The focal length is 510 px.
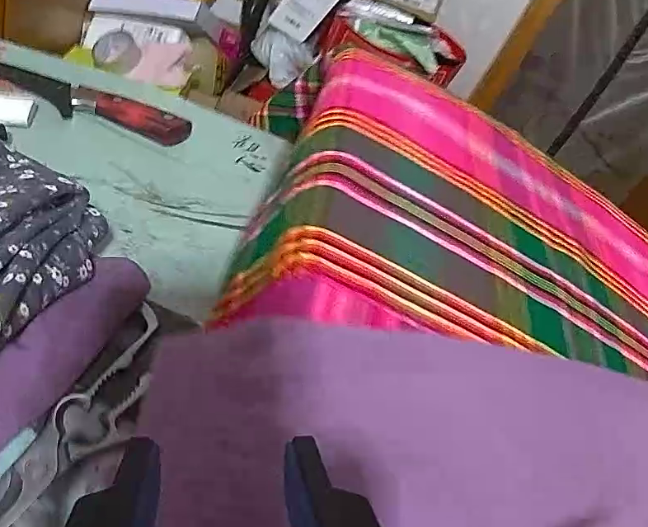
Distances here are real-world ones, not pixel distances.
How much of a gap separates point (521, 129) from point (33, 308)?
5.596 feet

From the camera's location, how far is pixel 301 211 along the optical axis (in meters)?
0.263

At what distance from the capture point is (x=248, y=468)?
150 mm

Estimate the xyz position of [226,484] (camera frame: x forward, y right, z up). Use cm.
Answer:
(14.4, -2.9, -6.9)

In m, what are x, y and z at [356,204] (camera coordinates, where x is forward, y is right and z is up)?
(0.278, 0.018, 0.032)

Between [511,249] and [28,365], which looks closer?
[28,365]

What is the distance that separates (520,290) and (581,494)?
13.3 centimetres

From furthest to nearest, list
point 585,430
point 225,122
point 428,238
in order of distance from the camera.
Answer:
point 225,122
point 428,238
point 585,430

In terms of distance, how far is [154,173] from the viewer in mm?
412

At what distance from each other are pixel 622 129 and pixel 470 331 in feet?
5.627

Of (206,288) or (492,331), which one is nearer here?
(492,331)

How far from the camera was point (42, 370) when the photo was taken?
0.232m

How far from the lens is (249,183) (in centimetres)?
45.3

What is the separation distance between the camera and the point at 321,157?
11.96 inches

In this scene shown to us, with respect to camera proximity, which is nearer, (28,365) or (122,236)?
(28,365)

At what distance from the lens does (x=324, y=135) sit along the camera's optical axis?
1.067 feet

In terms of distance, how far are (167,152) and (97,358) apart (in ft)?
0.741

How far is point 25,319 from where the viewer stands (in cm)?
22.5

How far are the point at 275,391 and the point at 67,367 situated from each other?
14.5 cm

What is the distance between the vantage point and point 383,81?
1.386 feet

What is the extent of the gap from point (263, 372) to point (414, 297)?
103 millimetres

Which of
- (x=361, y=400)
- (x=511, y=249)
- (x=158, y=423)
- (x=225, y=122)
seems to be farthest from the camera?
(x=225, y=122)

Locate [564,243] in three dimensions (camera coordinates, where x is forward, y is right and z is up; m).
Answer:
(0.386, 0.201, 0.020)
